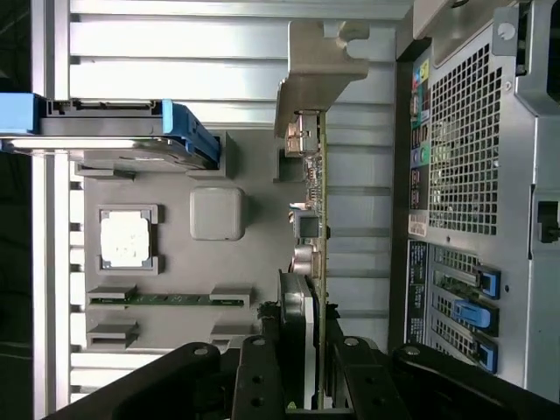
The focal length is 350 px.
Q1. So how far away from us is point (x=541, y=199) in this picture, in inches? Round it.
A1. The distance from the camera to point (x=541, y=199) is 6 in.

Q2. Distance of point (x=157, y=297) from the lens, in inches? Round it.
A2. Looking through the camera, point (x=157, y=297) is about 12 in away.

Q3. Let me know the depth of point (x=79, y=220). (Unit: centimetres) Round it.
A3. From the viewpoint of this photo, point (x=79, y=220) is 33 cm away.

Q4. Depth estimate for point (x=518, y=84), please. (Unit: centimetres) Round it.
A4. The estimated depth of point (x=518, y=84) from the camera is 17 cm.

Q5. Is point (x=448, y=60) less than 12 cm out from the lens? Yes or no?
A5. No.

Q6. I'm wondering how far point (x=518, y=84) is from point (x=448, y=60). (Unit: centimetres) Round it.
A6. The estimated distance from point (x=518, y=84) to point (x=448, y=60) is 8 cm.

